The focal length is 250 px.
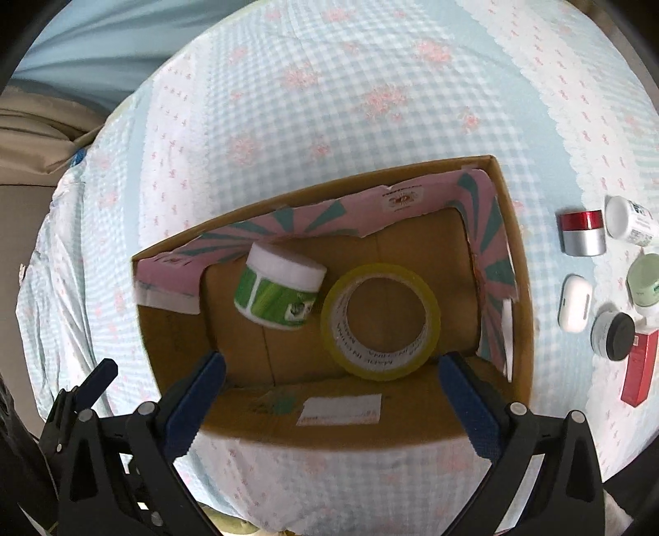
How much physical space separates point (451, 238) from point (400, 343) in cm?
10.0

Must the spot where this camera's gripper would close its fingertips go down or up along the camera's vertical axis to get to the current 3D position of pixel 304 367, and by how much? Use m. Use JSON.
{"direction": "down", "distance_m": 0.050}

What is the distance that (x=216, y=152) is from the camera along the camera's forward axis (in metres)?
0.262

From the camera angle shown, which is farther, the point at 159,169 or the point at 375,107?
the point at 159,169

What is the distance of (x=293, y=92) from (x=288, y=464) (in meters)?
0.454

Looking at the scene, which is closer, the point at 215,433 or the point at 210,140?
the point at 215,433

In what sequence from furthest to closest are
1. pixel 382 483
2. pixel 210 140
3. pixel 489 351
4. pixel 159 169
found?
pixel 159 169
pixel 210 140
pixel 382 483
pixel 489 351

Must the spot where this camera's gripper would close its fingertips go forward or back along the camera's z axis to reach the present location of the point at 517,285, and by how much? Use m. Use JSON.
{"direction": "back", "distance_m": 0.020}

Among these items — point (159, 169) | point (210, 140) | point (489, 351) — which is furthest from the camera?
point (159, 169)

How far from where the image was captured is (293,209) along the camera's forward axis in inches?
6.03

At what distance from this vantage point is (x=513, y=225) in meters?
0.105

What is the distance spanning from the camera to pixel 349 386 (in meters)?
0.207

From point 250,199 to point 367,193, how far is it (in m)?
0.159

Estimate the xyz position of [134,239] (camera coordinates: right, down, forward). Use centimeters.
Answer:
(-32.6, -6.7, 31.9)

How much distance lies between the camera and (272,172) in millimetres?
243

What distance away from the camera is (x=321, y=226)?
0.192m

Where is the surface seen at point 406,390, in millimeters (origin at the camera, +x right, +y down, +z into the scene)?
(58, 85, 177)

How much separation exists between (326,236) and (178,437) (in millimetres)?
189

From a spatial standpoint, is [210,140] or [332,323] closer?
[332,323]

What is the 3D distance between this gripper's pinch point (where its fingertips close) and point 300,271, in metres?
0.080

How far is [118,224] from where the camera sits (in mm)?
337

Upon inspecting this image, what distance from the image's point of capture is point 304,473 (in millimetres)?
254

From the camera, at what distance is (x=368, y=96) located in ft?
0.683

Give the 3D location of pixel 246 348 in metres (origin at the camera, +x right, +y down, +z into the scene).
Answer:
(-0.093, 0.074, 0.257)

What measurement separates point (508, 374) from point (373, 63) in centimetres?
31.6

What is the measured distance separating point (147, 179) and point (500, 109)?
1.607 ft

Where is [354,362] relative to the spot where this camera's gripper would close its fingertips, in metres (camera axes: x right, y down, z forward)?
(0.017, 0.031, 0.069)
